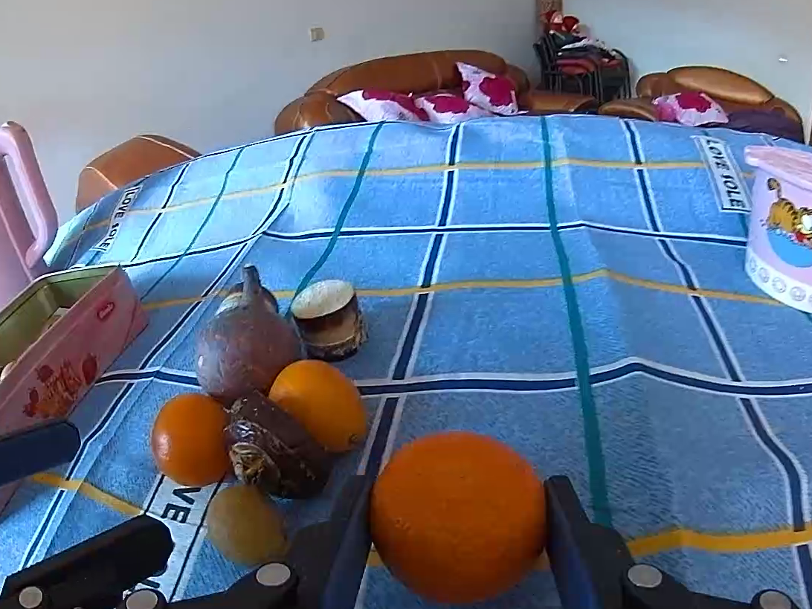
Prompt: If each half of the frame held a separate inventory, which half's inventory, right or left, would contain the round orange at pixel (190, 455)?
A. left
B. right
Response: A

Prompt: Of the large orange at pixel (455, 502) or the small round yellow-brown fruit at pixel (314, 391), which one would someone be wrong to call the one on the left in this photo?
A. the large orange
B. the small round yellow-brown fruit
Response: A

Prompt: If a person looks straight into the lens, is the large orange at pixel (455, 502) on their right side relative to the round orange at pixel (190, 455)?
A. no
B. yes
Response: A

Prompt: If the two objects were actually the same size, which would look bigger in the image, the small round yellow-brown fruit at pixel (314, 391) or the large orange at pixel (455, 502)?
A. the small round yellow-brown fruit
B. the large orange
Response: B

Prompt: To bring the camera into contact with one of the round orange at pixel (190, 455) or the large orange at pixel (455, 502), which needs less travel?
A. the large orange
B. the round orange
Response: A

